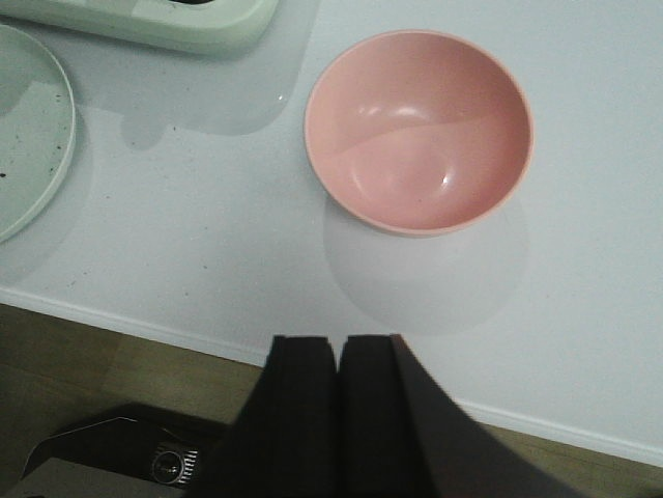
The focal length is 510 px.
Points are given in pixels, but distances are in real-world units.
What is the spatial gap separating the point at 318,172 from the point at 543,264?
0.523 ft

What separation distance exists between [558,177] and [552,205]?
2.1 cm

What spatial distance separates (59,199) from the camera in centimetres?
35.1

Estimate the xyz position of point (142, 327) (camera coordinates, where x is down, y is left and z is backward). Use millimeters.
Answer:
(58, 119, -328)

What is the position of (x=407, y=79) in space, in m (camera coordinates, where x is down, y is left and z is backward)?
(-0.102, -0.051, -0.332)

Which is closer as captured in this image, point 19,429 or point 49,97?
point 49,97

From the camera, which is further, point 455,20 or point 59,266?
point 455,20

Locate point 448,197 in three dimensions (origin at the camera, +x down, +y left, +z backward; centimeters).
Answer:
(-2.5, -7.7, -32.9)

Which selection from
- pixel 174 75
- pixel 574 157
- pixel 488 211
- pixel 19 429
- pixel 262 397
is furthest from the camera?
pixel 19 429

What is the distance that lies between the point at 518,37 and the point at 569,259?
173 millimetres

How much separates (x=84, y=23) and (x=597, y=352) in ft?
1.294

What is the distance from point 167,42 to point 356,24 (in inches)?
5.62

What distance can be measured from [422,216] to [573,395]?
0.140 m

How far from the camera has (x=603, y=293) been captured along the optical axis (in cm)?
32.7

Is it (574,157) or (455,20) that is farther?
(455,20)

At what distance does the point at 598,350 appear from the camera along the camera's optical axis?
0.317 metres

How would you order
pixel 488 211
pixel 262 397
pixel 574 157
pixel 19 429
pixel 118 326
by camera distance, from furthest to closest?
1. pixel 19 429
2. pixel 574 157
3. pixel 118 326
4. pixel 488 211
5. pixel 262 397

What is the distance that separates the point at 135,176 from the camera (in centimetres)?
35.7

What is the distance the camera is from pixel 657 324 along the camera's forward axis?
321mm

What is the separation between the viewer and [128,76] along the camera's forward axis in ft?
1.246

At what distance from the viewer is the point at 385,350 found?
10.4 centimetres

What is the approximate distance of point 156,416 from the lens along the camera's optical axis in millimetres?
1002

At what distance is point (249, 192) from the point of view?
1.160 feet
